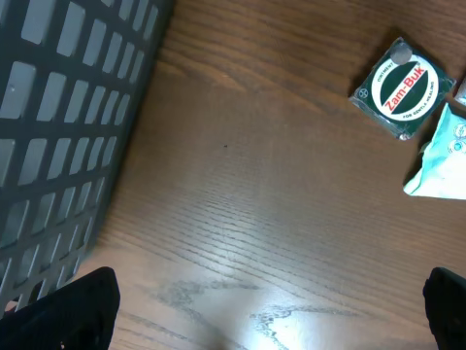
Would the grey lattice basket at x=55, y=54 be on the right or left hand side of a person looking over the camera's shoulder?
left
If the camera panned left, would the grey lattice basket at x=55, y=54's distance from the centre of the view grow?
no
